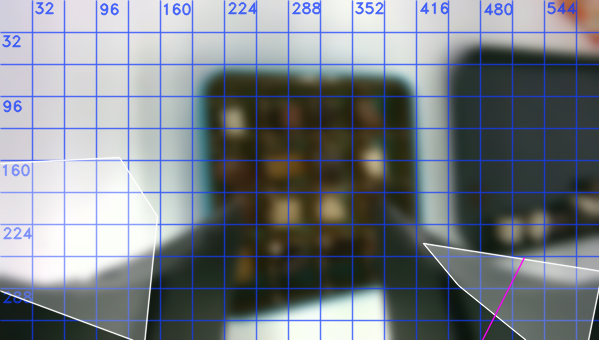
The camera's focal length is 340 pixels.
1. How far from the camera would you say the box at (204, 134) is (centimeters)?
About 23.5 centimetres from the camera.
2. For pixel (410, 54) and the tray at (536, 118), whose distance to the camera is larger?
The tray at (536, 118) is more distant.
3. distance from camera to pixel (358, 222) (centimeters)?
Estimated at 30.6 centimetres.
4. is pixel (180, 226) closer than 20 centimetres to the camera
nope
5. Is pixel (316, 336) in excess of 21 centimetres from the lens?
yep
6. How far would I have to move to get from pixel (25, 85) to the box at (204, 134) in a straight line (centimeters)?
I get 13.9 centimetres.
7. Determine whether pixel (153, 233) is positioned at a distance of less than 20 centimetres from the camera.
nope
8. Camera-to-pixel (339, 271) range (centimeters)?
It's 28.4 centimetres away.
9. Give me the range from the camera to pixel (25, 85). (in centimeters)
Depth: 24.8 centimetres.
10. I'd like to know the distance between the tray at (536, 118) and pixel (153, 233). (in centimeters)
My estimate is 46.3 centimetres.
